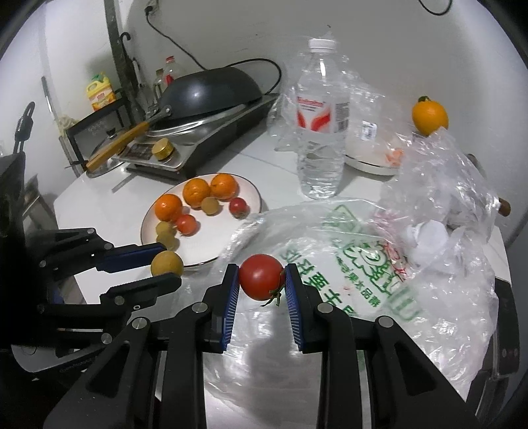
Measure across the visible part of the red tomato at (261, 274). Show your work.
Real size: about 2.8 cm
Edge pixels: (255, 300), (267, 254)
Apparent size = sqrt((267 - 255)^2 + (300 - 254)^2) = 48 px
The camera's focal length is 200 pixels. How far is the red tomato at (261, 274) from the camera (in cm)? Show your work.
Distance = focal length * real size / apparent size = 200 * 2.8 / 48 = 11.7 cm
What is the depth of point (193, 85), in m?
0.392
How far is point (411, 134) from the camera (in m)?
0.253
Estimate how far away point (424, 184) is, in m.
0.167
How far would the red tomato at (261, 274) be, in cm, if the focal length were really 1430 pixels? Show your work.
Distance = focal length * real size / apparent size = 1430 * 2.8 / 48 = 83.4 cm
